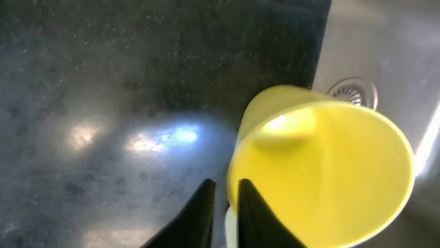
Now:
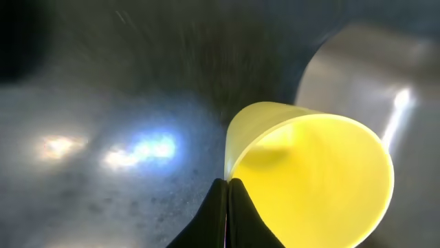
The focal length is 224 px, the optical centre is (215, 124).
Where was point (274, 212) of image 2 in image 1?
[300, 187]
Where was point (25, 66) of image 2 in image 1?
out of view
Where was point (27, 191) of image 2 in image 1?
out of view
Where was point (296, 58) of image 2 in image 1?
out of view
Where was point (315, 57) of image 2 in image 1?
out of view
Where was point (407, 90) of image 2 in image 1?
out of view
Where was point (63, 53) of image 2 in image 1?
out of view
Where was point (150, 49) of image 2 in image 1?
out of view
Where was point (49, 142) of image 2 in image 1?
out of view
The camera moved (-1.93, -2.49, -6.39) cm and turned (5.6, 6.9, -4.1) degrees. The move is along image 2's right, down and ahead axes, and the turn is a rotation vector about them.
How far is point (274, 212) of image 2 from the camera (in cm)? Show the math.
In image 1: (300, 187)
Lens distortion: small
Corrected for the turn = (300, 187) rotated by (-5.6, -6.9, 4.1) degrees = (267, 214)
Disparity in x = 267 - 274 = -7 px, too small to triangulate
Depth by eye ~ 14.0 cm
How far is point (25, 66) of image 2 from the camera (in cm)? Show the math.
In image 1: out of view, so can't triangulate
Depth by eye ~ 16.8 cm
